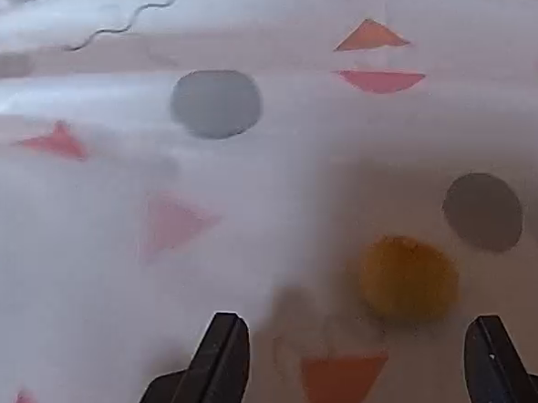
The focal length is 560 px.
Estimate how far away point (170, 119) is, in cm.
18.2
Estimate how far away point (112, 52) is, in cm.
20.5
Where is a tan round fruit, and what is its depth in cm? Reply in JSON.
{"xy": [408, 278], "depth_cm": 15.4}
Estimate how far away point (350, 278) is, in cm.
17.0
